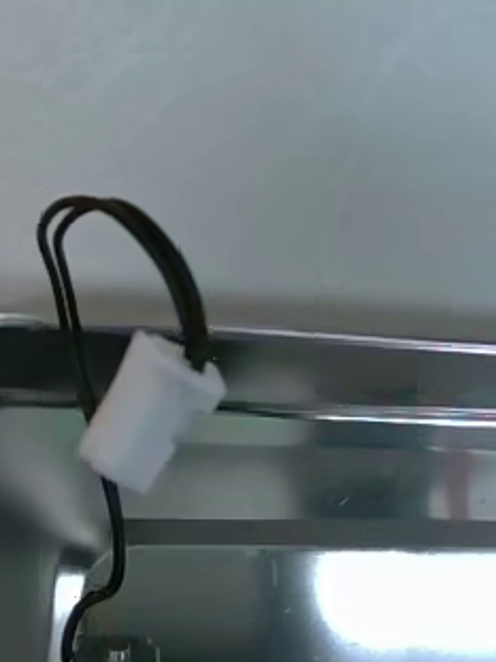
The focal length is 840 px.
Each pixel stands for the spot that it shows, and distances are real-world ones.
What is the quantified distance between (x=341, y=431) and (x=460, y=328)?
0.029 m

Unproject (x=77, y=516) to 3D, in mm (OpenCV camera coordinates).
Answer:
(-32, 35, 158)

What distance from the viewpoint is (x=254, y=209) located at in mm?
145

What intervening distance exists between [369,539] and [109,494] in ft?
0.183

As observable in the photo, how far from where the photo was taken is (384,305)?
15.8 centimetres

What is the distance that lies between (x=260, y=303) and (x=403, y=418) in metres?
0.039

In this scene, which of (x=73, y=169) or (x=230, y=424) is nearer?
(x=73, y=169)

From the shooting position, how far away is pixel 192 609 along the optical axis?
0.569 feet

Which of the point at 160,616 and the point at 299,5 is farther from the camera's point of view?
the point at 160,616

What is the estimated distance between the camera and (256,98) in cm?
13.7

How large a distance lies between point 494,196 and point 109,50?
0.073 meters

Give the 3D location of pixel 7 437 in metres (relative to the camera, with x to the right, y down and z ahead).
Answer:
(-0.043, 0.019, 0.148)

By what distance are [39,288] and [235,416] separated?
0.145ft

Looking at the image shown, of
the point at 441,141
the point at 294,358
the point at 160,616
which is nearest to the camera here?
the point at 294,358

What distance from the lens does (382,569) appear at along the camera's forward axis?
0.182 metres

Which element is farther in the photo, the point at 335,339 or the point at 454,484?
the point at 454,484

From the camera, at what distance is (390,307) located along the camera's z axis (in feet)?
0.521

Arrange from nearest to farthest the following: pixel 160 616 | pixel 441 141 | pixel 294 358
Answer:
pixel 294 358 < pixel 441 141 < pixel 160 616

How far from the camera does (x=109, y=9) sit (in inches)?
4.96

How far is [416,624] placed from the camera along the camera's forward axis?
7.52 inches

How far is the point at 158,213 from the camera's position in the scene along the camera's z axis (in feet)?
0.462

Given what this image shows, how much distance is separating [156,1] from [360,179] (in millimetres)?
46

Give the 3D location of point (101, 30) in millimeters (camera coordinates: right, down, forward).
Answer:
(-23, -47, 127)
